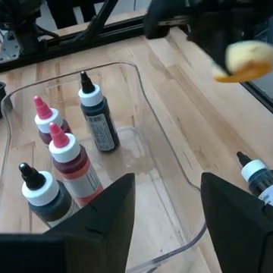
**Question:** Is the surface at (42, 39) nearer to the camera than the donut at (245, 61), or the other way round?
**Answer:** the donut at (245, 61)

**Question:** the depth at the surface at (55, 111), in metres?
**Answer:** 0.28 metres

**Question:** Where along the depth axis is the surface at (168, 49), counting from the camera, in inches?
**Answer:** 22 inches

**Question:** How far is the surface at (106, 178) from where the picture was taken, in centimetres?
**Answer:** 33 centimetres

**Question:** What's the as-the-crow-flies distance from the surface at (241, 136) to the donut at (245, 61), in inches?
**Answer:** 4 inches

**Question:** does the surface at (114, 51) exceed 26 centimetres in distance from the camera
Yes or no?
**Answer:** yes

